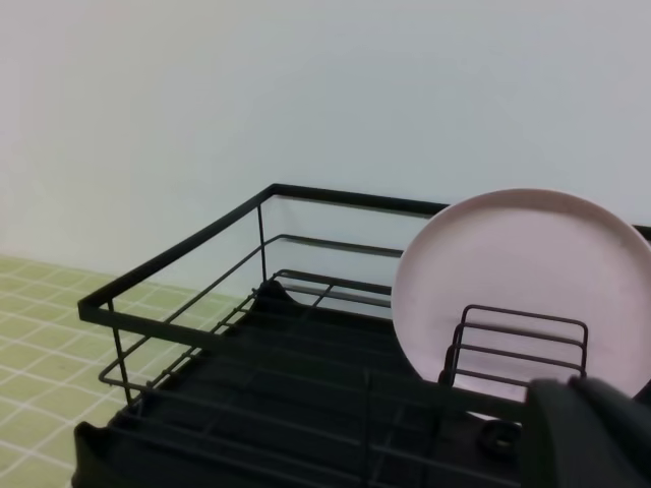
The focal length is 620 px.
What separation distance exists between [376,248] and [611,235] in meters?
0.23

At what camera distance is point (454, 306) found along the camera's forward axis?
0.49 metres

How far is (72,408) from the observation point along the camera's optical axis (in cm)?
50.0

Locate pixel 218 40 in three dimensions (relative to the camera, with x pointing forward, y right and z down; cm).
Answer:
(57.8, -8.9, -20.7)

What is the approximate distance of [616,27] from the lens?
1.510 ft

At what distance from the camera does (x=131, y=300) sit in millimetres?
684

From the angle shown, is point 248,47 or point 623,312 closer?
point 623,312

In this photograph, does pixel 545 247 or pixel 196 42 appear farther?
pixel 196 42

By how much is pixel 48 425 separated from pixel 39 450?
0.03m

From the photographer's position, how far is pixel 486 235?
18.76 inches

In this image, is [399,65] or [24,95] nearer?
[399,65]

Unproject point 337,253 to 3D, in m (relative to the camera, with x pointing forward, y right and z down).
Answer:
(0.643, 0.024, -0.009)

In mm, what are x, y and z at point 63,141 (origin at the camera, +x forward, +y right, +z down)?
(698, -280, -135)

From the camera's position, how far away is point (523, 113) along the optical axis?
1.678ft

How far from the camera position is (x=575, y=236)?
1.495 feet

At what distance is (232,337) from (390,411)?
0.18 meters

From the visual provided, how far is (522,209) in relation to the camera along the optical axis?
0.46m

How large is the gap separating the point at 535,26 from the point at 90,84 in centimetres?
43.9

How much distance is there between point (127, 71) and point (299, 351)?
0.33m

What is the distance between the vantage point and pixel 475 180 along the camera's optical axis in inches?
21.67

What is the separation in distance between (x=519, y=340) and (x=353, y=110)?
0.812 ft
